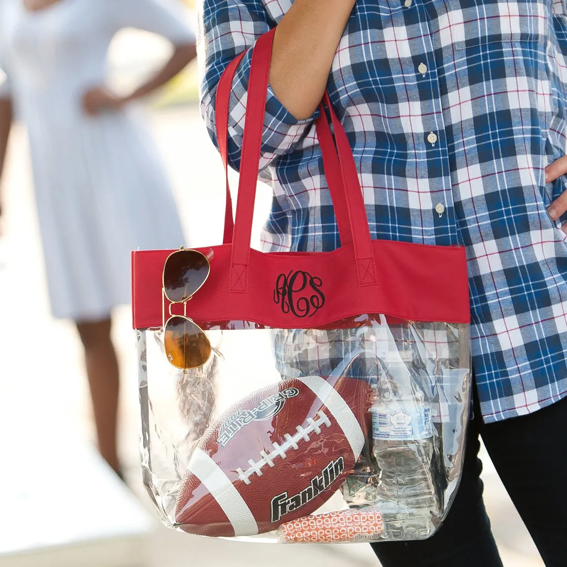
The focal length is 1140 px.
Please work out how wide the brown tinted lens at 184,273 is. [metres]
0.061 metres
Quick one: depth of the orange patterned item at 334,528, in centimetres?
122.9 centimetres
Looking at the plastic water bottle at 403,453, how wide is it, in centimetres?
6.3 centimetres
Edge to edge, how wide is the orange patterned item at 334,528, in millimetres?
33 millimetres
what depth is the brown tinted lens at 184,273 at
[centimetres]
124.2 centimetres
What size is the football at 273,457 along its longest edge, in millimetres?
253 millimetres
